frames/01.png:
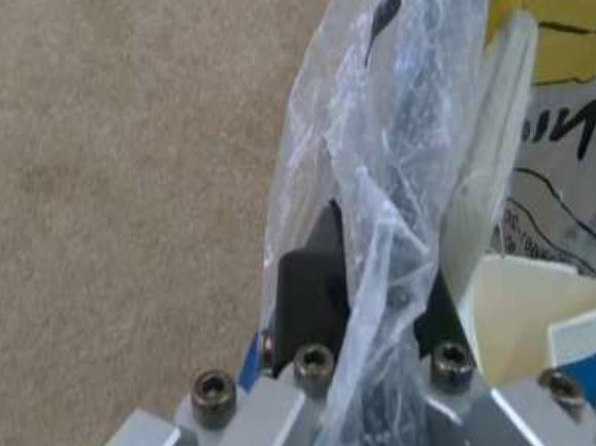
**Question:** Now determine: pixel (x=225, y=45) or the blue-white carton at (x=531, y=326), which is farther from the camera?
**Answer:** Pixel (x=225, y=45), it's more distant.

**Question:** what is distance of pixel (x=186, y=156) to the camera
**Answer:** About 47.3 centimetres.

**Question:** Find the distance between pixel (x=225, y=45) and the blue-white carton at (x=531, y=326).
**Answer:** Close to 40.7 centimetres.

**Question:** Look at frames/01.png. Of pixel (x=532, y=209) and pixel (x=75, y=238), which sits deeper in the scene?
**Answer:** Pixel (x=75, y=238) is the more distant one.

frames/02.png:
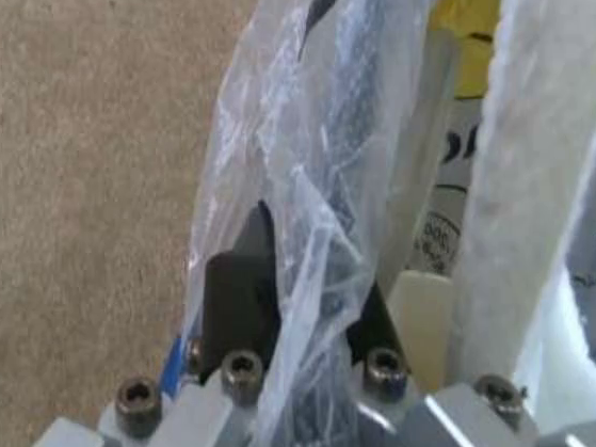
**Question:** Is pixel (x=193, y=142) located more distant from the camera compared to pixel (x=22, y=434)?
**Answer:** Yes

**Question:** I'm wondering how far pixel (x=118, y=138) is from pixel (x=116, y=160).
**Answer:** Roughly 1.7 centimetres in a straight line.

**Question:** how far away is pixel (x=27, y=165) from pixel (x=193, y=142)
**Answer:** About 13.9 centimetres, straight-line.

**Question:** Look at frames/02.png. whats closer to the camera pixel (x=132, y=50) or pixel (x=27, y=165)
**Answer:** It's pixel (x=27, y=165).

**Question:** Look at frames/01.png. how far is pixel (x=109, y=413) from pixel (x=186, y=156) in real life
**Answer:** roughly 18.5 centimetres

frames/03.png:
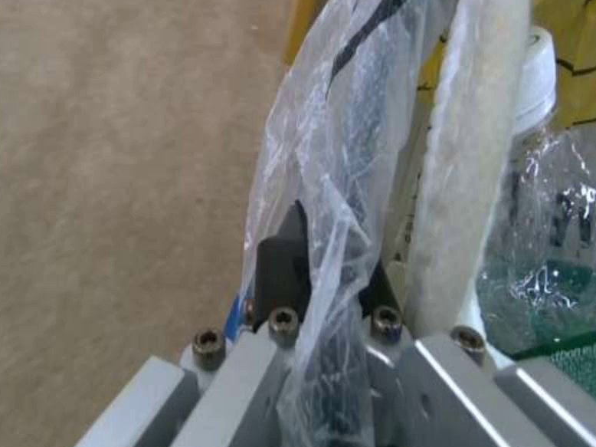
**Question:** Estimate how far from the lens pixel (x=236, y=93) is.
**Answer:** Maybe 56.2 centimetres.

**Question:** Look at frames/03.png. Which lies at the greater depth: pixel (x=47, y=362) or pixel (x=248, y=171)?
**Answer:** I think pixel (x=248, y=171).

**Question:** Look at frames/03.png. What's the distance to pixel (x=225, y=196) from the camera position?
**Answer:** Roughly 47.8 centimetres.

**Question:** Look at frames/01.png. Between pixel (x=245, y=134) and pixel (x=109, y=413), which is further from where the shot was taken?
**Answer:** It's pixel (x=245, y=134).

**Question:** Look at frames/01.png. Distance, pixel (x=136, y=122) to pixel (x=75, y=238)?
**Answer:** It's about 10.3 centimetres.

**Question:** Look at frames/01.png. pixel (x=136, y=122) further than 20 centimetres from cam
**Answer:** Yes

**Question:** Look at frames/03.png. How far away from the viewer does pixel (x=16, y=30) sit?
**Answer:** About 49.6 centimetres from the camera.

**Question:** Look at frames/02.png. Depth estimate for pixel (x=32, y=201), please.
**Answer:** Roughly 38.7 centimetres.

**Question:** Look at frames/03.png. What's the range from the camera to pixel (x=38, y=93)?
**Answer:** The camera is 46.4 centimetres from pixel (x=38, y=93).

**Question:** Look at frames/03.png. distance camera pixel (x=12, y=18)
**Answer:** About 50.2 centimetres.

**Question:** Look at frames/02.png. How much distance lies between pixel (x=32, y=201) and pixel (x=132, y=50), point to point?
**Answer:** It's about 14.5 centimetres.

